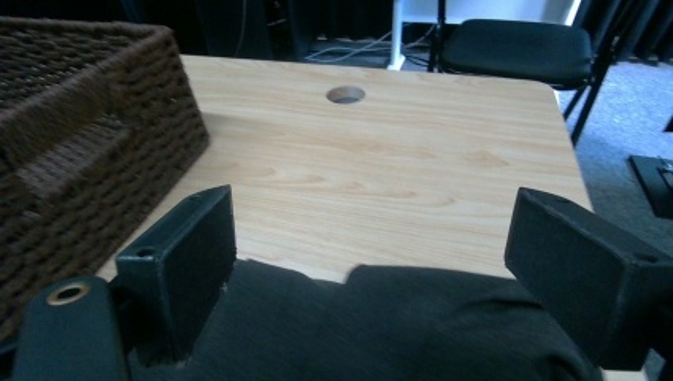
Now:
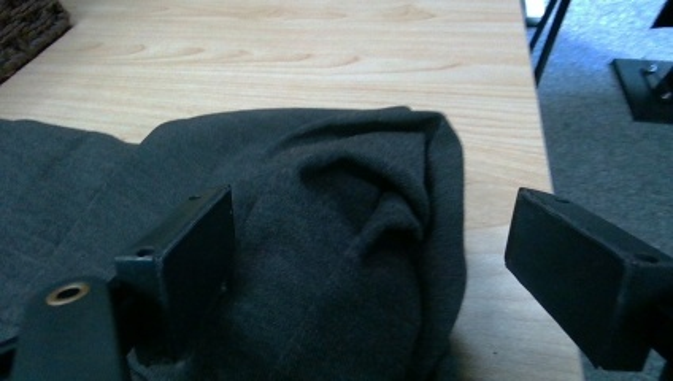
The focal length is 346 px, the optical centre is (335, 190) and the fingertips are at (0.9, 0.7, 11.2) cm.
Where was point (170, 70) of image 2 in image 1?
[301, 196]
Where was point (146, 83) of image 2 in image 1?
[284, 207]
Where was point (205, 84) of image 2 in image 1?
[334, 213]
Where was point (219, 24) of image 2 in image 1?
[331, 154]
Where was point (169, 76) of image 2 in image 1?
[301, 202]
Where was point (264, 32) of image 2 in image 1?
[370, 166]
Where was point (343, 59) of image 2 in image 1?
[441, 200]
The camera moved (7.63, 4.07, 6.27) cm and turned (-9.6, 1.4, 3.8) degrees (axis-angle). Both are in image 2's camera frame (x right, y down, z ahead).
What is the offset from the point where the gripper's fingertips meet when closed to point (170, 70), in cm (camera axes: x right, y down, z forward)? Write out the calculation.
Match in image 1: (301, 196)
Lens distortion: small
With the camera's turn undone = (301, 196) rotated by (9.6, -1.4, -3.8) degrees = (291, 140)
Parallax in x = 291 - 170 = 121 px
Pixels from centre = 291 - 335 = -44 px
Depth = (focal length * move right - pixels from centre * move ahead) / parallax = (346 * 7.63 - (-44) * 6.27) / 121 = (2639.98 - (-275.88)) / 121 = 2915.86 / 121 = 24.1 cm
Right of the camera = (x - centre x) * depth / focal length = (170 - 335) * 24.1 / 346 = -11.5 cm
Down from the camera = (y - centre y) * depth / focal length = (70 - 190) * 24.1 / 346 = -8.4 cm
Offset = (right, down, depth) - fingertips = (-11.5, -8.4, 24.1) - (0.9, 0.7, 11.2) = (-12.4, -9.1, 12.9) cm
If I closed now, would that point be between the fingertips? no
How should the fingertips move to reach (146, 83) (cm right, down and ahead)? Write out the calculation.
Match in image 1: (284, 207)
Lens distortion: small
With the camera's turn undone = (284, 207) rotated by (9.6, -1.4, -3.8) degrees = (274, 152)
Parallax in x = 274 - 146 = 128 px
Pixels from centre = 274 - 335 = -61 px
Depth = (focal length * move right - pixels from centre * move ahead) / parallax = (346 * 7.63 - (-61) * 6.27) / 128 = (2639.98 - (-382.47)) / 128 = 3022.45 / 128 = 23.6 cm
Right of the camera = (x - centre x) * depth / focal length = (146 - 335) * 23.6 / 346 = -12.9 cm
Down from the camera = (y - centre y) * depth / focal length = (83 - 190) * 23.6 / 346 = -7.3 cm
Offset = (right, down, depth) - fingertips = (-12.9, -7.3, 23.6) - (0.9, 0.7, 11.2) = (-13.8, -8.0, 12.4) cm
If I closed now, would that point be between the fingertips? no
